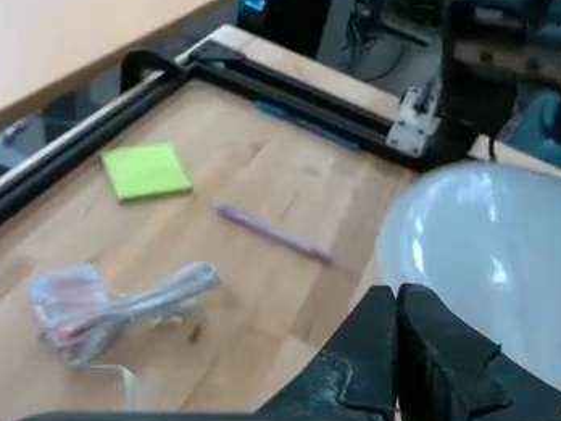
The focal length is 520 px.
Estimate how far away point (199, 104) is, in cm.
67.7
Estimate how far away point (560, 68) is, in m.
0.21
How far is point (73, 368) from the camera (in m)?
0.39
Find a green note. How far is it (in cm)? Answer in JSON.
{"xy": [145, 173], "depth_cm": 55.3}
